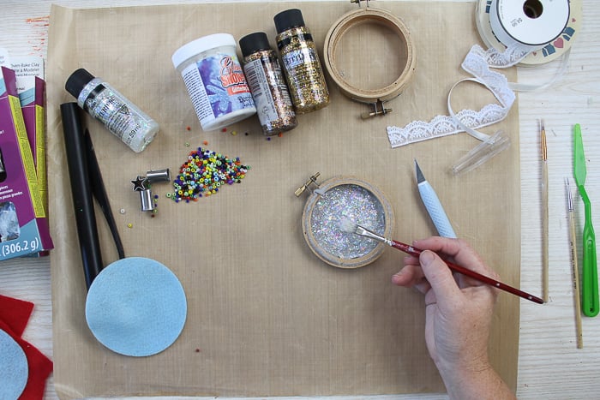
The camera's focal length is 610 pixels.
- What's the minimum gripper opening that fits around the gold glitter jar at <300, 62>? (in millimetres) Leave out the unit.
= 34
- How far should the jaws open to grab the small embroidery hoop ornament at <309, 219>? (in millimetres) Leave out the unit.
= 90
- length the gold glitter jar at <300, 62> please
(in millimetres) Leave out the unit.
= 99
